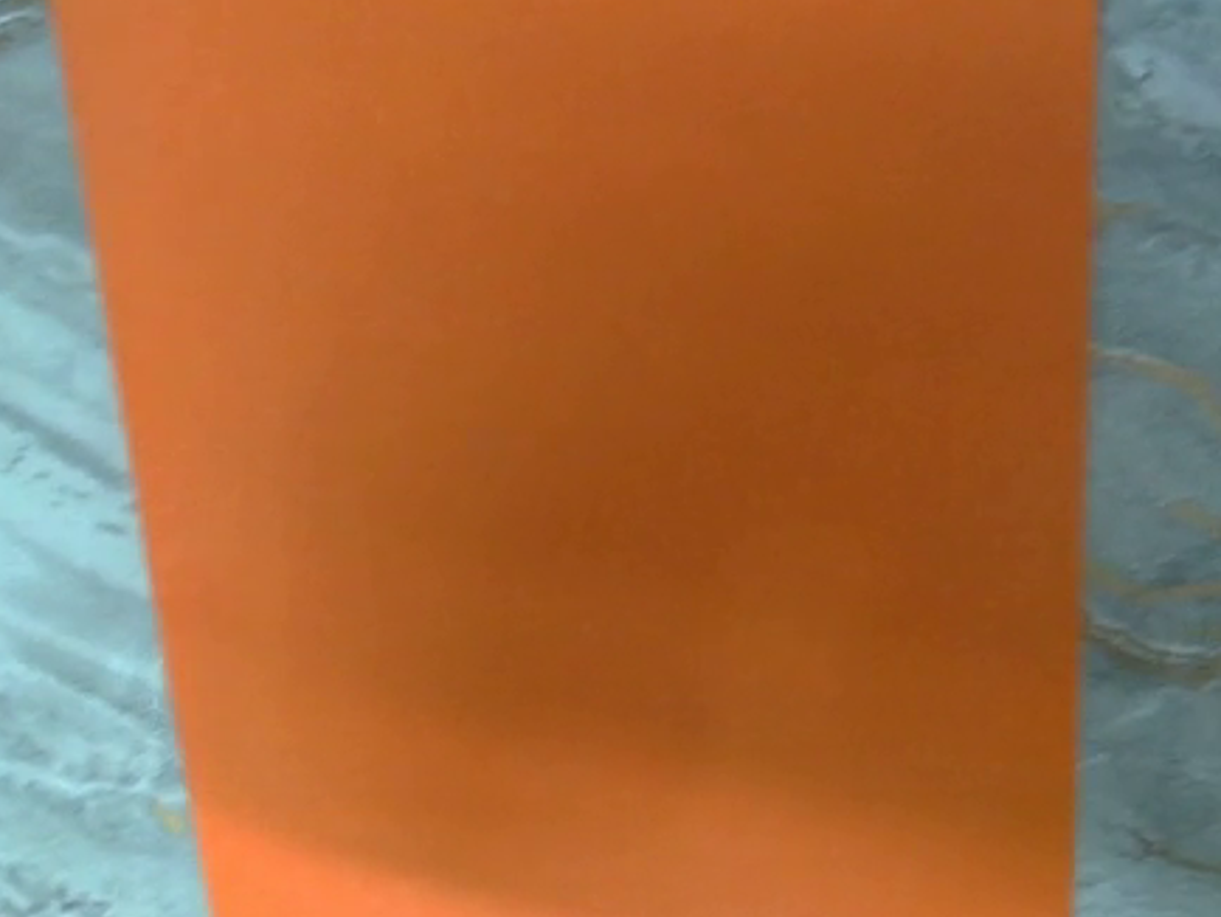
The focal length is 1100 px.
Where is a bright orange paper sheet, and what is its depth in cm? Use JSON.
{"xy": [595, 299], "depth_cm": 10.4}
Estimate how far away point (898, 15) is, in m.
0.093
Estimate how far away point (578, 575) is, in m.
0.111
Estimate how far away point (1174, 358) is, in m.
0.095
